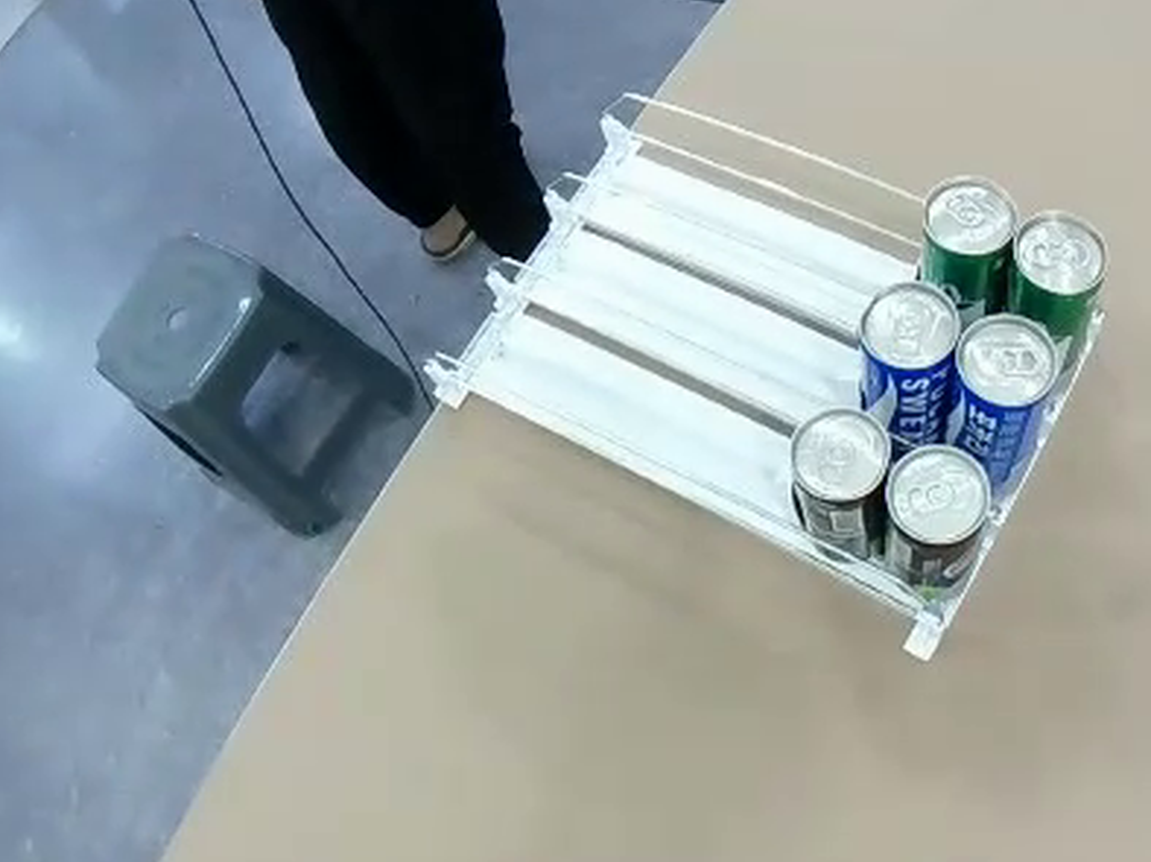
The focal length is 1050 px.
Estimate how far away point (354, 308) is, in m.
1.89
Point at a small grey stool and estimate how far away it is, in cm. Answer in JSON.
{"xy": [205, 314], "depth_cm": 142.6}
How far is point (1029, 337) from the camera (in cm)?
49.7
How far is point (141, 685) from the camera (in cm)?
176.0
